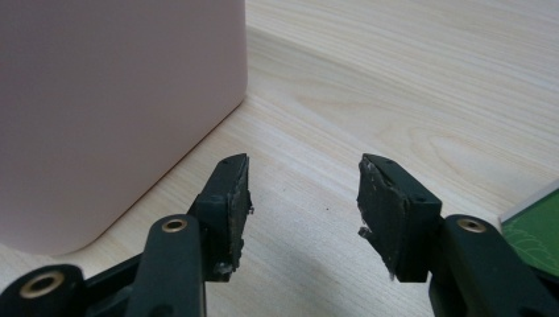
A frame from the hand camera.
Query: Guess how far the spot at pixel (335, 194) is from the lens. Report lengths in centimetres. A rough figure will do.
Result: About 15 cm
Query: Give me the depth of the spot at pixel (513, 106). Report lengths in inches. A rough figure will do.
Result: About 8 in
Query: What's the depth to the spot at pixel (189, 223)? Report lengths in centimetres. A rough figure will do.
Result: About 7 cm
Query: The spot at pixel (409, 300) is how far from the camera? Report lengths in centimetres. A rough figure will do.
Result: About 12 cm
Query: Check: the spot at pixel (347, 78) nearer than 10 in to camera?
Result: Yes
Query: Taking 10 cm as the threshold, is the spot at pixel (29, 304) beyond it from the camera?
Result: No
